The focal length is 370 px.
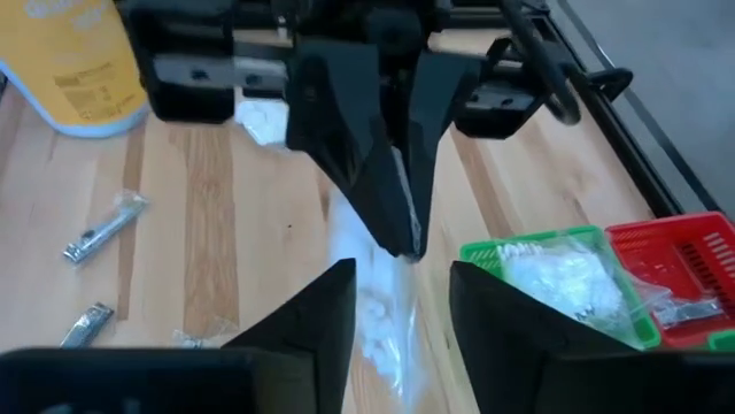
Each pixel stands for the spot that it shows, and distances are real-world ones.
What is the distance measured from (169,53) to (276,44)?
0.134ft

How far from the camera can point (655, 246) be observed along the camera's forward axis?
0.426m

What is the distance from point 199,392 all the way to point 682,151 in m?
2.463

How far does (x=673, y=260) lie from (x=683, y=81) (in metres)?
2.470

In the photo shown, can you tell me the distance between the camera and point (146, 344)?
12.04 inches

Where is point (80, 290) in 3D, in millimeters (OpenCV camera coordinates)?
(-248, 70, 319)

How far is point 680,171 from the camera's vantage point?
1.799m

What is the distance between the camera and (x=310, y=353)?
58 mm

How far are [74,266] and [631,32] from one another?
3078 millimetres

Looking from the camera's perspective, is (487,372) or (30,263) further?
(30,263)

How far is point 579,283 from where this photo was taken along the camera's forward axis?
30.1cm

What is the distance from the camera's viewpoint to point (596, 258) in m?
0.297

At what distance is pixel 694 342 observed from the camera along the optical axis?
1.047ft

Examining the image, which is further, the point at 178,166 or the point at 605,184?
the point at 605,184

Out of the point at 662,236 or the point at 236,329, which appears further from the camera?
the point at 662,236

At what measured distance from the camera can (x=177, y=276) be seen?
1.104ft

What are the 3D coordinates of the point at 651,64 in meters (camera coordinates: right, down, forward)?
(1.709, -0.868, 2.235)

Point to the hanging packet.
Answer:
(365, 316)
